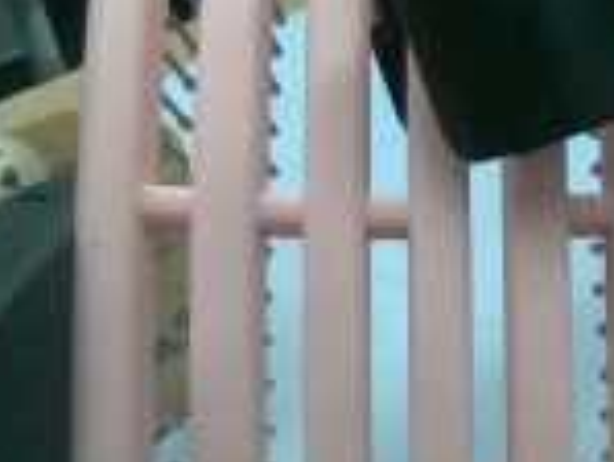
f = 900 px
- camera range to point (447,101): 78mm
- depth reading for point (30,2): 1779mm
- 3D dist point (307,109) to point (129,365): 27mm
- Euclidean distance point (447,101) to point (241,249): 22mm
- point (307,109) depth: 81mm
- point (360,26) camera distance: 82mm
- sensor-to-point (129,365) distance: 81mm
